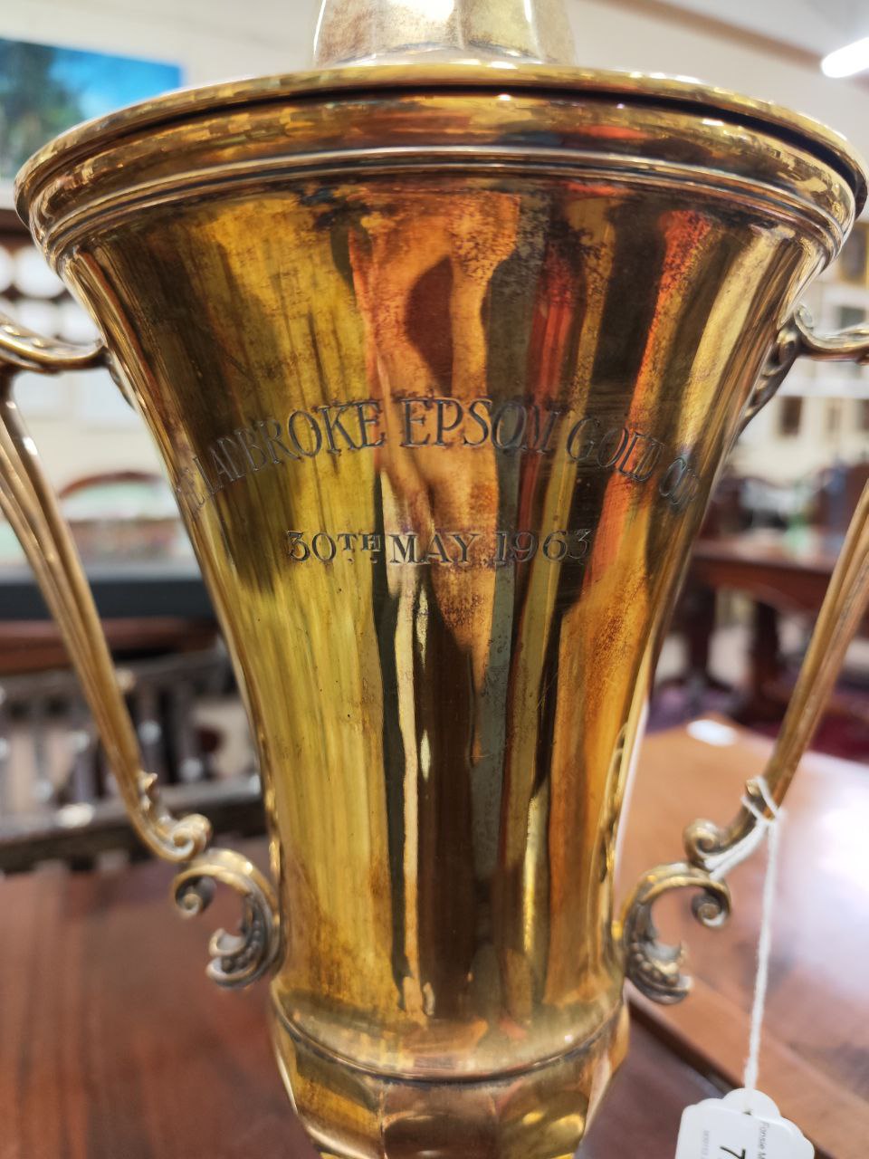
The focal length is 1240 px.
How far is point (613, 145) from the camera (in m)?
0.224
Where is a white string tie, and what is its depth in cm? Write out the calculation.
Position in the image: (765, 930)
Opposite edges: (749, 1113), (765, 781)
Apparent span = sqrt((765 - 749)^2 + (1113 - 781)^2) = 332 px
True span: about 8.0 cm
Depth = focal length * true span / apparent span = 1240 * 8.0 / 332 = 29.9 cm
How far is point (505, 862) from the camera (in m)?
0.280
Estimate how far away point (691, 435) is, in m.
0.266
